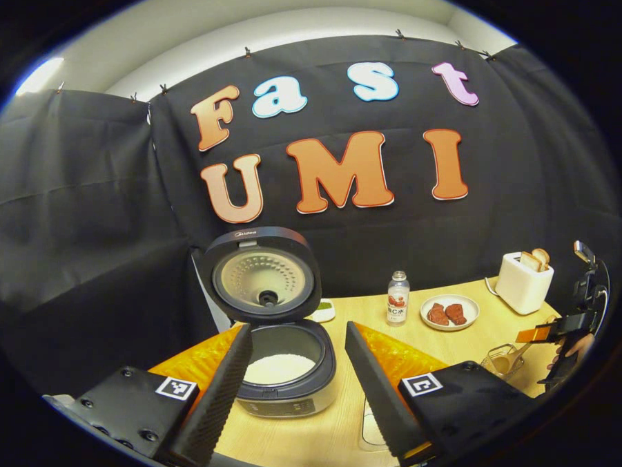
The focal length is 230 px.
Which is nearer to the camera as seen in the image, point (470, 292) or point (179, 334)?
point (470, 292)

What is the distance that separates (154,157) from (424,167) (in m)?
1.283

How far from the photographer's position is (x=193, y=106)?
0.822m

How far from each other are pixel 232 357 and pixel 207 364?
1.5 cm

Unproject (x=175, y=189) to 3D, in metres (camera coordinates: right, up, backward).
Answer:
(-0.705, 0.266, -0.976)

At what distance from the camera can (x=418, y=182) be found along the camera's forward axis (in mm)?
678

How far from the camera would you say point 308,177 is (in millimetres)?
800

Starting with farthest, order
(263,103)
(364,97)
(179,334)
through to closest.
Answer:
1. (179,334)
2. (263,103)
3. (364,97)

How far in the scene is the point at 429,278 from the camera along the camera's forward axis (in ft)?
2.493

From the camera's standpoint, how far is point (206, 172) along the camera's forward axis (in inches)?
36.40

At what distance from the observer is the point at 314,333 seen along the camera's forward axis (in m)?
0.421

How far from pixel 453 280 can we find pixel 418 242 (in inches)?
10.10

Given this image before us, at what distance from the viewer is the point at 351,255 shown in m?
0.837

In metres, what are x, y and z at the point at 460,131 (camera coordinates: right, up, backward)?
(0.533, 0.400, -0.562)

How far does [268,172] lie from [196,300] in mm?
877

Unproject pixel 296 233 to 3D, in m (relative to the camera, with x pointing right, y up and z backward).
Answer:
(-0.026, -0.001, -0.401)

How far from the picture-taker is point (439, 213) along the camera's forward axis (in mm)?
682

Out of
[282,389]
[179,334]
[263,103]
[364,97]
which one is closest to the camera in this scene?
[282,389]

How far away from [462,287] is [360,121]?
813mm

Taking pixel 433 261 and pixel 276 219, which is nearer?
pixel 433 261

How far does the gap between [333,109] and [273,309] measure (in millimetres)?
770

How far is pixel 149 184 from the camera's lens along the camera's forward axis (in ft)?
2.821

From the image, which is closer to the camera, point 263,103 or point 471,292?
point 471,292
